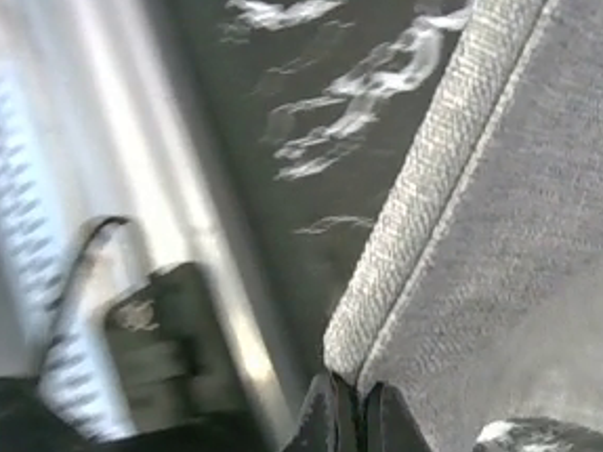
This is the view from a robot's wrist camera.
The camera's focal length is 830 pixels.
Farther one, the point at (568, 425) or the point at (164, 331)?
The point at (164, 331).
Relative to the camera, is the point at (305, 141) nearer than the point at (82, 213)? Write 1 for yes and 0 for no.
1
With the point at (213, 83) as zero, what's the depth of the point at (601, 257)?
About -0.21 meters.
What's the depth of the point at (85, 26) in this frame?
About 0.43 meters.
